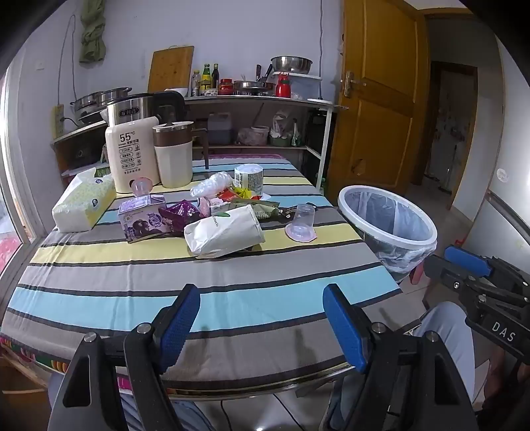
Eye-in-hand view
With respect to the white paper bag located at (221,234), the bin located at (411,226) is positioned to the right in the frame.
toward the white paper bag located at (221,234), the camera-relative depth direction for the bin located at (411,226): closer
